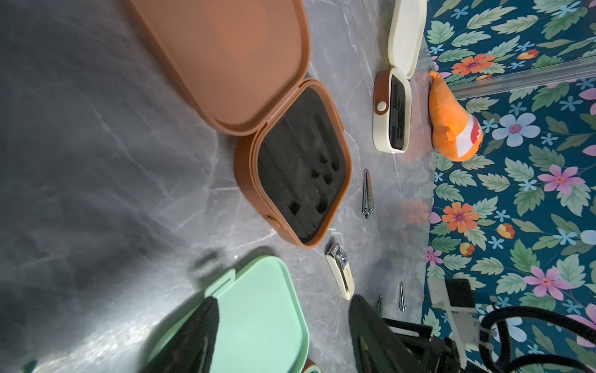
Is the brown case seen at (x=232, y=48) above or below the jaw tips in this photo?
The brown case seen at (x=232, y=48) appears above the jaw tips in the photo.
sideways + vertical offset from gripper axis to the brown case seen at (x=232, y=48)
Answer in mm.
Centering the claw on the brown case seen at (x=232, y=48) means moving it 30 mm to the left and 100 mm up.
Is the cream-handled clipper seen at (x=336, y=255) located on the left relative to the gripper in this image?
Nope
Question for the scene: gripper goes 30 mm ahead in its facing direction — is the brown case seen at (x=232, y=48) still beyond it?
Yep
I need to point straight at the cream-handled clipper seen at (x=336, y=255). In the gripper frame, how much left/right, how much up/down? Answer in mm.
The alignment correction needed for the cream-handled clipper seen at (x=336, y=255) in gripper coordinates is 51 mm to the right and 71 mm down.
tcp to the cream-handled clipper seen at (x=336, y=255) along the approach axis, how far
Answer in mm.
The along-axis distance from the fingertips to the cream-handled clipper seen at (x=336, y=255) works out to 104 mm.
